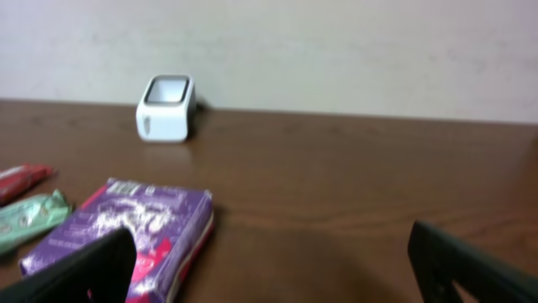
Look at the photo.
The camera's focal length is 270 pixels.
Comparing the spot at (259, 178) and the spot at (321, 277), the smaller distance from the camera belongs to the spot at (321, 277).
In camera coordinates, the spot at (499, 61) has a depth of 52.2 centimetres.
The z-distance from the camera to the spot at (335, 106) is 59.5 centimetres.
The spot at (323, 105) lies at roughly 59.6 centimetres from the camera.
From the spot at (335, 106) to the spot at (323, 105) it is 2.6 centimetres.
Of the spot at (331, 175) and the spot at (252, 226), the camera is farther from the spot at (331, 175).
